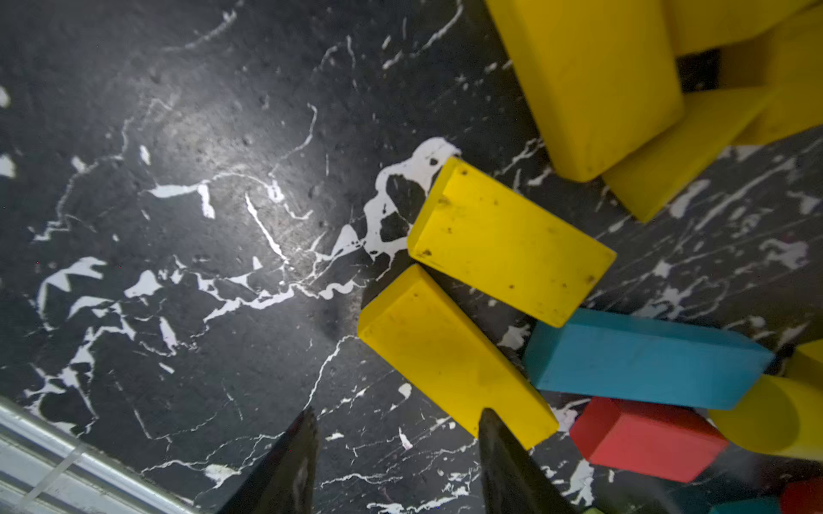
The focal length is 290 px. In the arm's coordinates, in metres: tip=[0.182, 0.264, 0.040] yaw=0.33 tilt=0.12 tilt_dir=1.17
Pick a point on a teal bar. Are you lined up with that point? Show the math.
Teal bar: pixel (646, 355)
Where the gripper would land: (396, 360)
Offset right in the picture ≈ 0.093 m
Offset up in the picture ≈ 0.013 m
Picture right, in the arm's axes = (cos(yaw), sin(yaw)) = (cos(0.33), sin(0.33)) = (0.946, 0.324)
Picture up, in the arm's axes = (-sin(yaw), cos(yaw)) = (-0.324, 0.946)
Move = offset right · picture right + offset up · picture up = 0.093 · (0.946, 0.324) + 0.013 · (-0.324, 0.946) = (0.084, 0.042) m
Target = tip + move = (0.182, 0.264) + (0.084, 0.042) = (0.266, 0.306) m
Length of the move = √(0.084² + 0.042²) = 0.094 m
Lined up (within 0.02 m)? 0.094 ≥ 0.02, so no
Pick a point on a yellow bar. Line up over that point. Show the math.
Yellow bar: pixel (445, 352)
Where the gripper would land: (396, 360)
Offset right in the picture ≈ 0.016 m
Offset up in the picture ≈ 0.017 m
Picture right, in the arm's axes = (cos(yaw), sin(yaw)) = (cos(0.33), sin(0.33)) = (0.946, 0.324)
Picture up, in the arm's axes = (-sin(yaw), cos(yaw)) = (-0.324, 0.946)
Move = offset right · picture right + offset up · picture up = 0.016 · (0.946, 0.324) + 0.017 · (-0.324, 0.946) = (0.010, 0.021) m
Target = tip + move = (0.182, 0.264) + (0.010, 0.021) = (0.192, 0.285) m
Length of the move = √(0.010² + 0.021²) = 0.023 m
Lined up before the move (within 0.02 m)? 0.023 ≥ 0.02, so no
